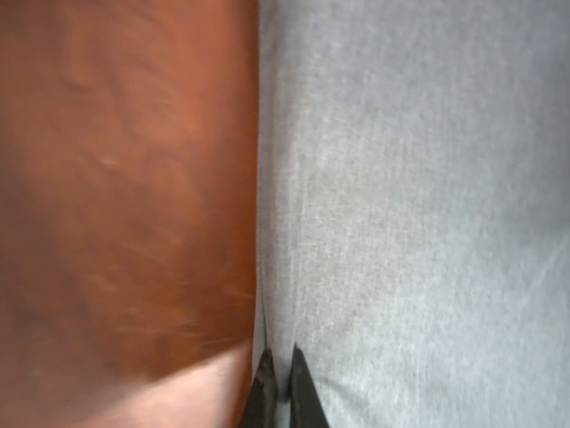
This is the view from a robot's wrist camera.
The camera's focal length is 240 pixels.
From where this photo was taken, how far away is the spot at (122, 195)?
9.6cm

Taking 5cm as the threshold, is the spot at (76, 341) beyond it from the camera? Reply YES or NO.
YES

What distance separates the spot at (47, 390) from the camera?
9.0cm

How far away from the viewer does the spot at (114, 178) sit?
9.4cm

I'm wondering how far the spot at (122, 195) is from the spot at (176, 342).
6.3cm

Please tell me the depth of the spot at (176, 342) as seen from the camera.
10.6cm

